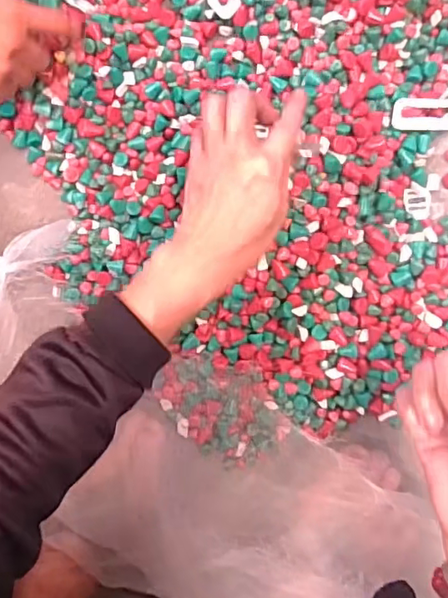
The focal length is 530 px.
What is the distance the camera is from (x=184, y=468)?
507 millimetres

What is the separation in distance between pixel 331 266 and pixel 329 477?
184 mm

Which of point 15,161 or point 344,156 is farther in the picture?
point 15,161

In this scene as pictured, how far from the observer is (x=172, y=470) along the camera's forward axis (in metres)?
0.501

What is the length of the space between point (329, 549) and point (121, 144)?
38.9 centimetres

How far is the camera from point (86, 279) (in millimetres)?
498

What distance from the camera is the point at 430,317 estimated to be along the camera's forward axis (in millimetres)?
477

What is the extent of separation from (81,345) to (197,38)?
307 mm

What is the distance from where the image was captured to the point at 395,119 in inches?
17.49

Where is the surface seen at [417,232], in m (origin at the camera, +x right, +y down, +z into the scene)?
(0.173, -0.062, 0.470)

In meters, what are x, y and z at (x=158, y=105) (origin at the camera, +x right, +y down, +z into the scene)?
(-0.059, -0.176, 0.462)

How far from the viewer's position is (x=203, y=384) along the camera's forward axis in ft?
1.642

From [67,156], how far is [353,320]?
30.2cm

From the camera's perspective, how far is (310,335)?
475 mm

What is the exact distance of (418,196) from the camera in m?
0.471

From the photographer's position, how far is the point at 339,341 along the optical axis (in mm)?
478

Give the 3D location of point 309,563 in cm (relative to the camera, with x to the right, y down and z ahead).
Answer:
(6.8, 20.7, 45.6)

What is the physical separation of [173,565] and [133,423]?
0.119 m

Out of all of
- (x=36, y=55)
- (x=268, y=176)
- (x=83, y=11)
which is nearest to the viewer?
(x=268, y=176)

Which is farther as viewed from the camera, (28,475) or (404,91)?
(404,91)

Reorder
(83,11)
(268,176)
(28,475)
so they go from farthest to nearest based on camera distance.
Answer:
(83,11) > (268,176) > (28,475)

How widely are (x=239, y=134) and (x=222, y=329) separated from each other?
0.654ft

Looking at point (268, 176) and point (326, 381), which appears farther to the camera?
point (326, 381)
